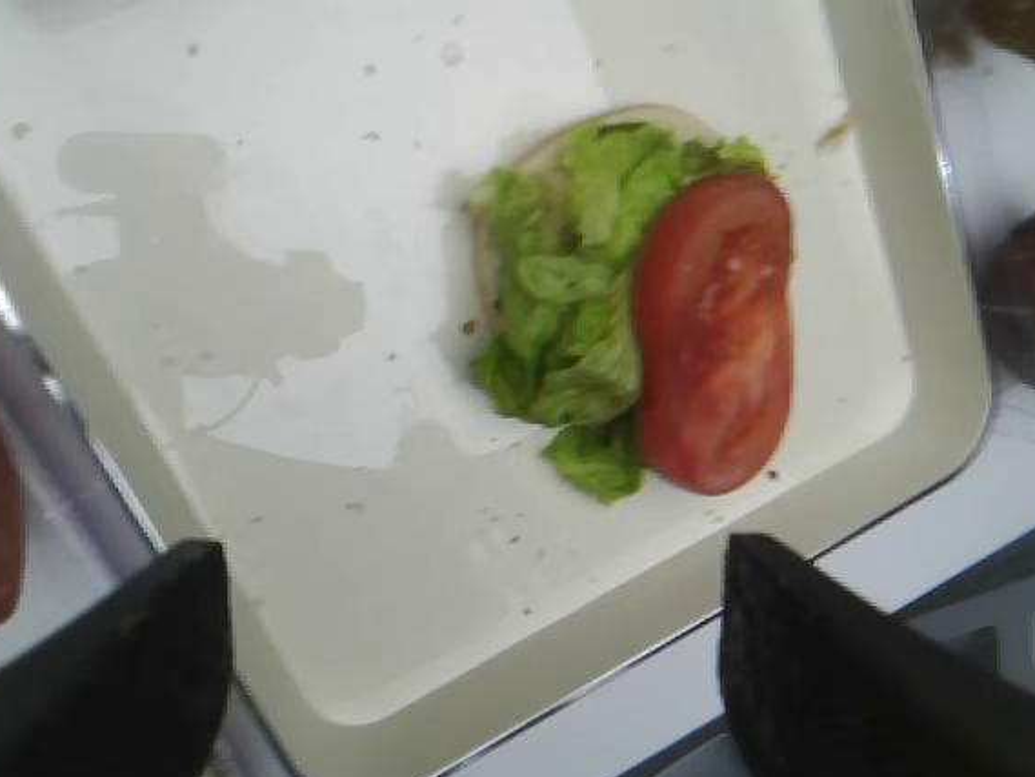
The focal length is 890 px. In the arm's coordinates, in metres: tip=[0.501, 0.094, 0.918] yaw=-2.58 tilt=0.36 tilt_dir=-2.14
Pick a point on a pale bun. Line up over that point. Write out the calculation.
Pale bun: at (681, 122)
Going straight down, the gripper lands at: (314, 393)
Offset right in the image ≈ 0.104 m
Offset up in the image ≈ 0.072 m
Image right, in the arm's axes = (cos(yaw), sin(yaw)) = (cos(-2.58), sin(-2.58)) = (-0.846, -0.533)
Image up, in the arm's axes = (-sin(yaw), cos(yaw)) = (0.533, -0.846)
Move = offset right × image right + offset up × image up = 0.104 × (-0.846, -0.533) + 0.072 × (0.533, -0.846) = (-0.050, -0.116) m
Target = tip + move = (0.501, 0.094) + (-0.050, -0.116) = (0.451, -0.022) m
Length of the move = √((-0.050)² + (-0.116)²) = 0.126 m
Lined up already (within 0.02 m)? 0.126 ≥ 0.02, so no
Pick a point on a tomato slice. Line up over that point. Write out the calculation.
Tomato slice: at (713, 328)
Going straight down, the gripper lands at: (314, 393)
Offset right in the image ≈ 0.101 m
Offset up in the image ≈ 0.018 m
Image right, in the arm's axes = (cos(yaw), sin(yaw)) = (cos(-2.58), sin(-2.58)) = (-0.846, -0.533)
Image up, in the arm's axes = (-sin(yaw), cos(yaw)) = (0.533, -0.846)
Move = offset right × image right + offset up × image up = 0.101 × (-0.846, -0.533) + 0.018 × (0.533, -0.846) = (-0.076, -0.069) m
Target = tip + move = (0.501, 0.094) + (-0.076, -0.069) = (0.425, 0.025) m
Length of the move = √((-0.076)² + (-0.069)²) = 0.103 m
Lined up already (within 0.02 m)? 0.103 ≥ 0.02, so no
